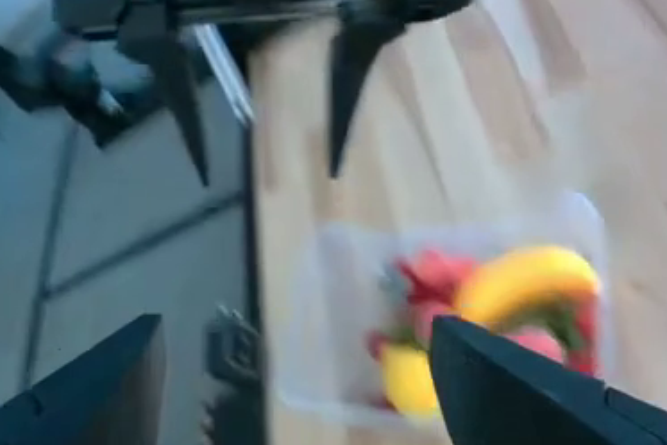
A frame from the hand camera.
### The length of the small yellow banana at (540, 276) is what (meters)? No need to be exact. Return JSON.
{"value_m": 0.09}

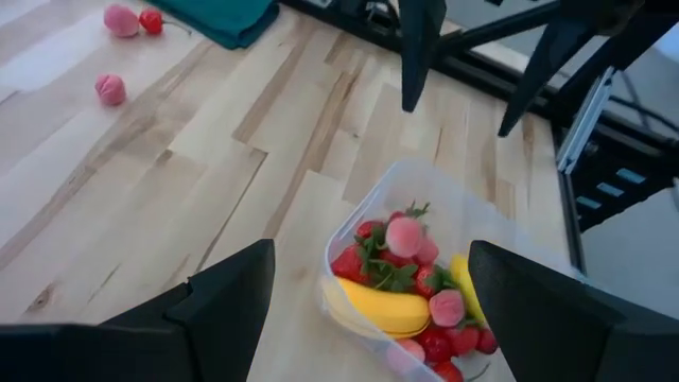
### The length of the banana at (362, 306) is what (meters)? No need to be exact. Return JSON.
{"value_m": 0.08}

